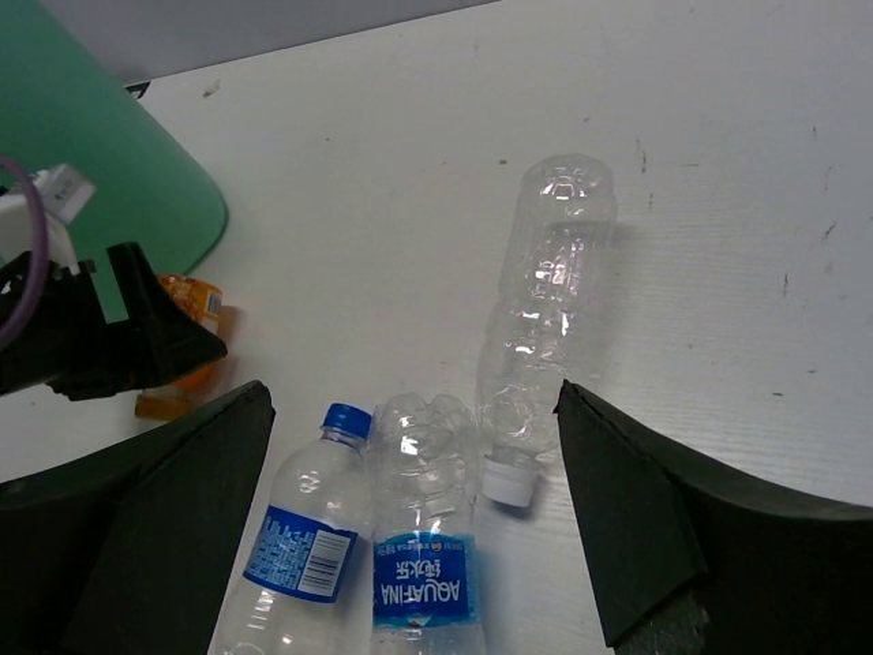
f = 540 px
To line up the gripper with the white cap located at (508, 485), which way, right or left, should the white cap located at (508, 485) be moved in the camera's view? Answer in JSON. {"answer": "left"}
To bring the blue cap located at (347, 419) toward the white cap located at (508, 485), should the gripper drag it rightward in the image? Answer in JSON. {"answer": "yes"}
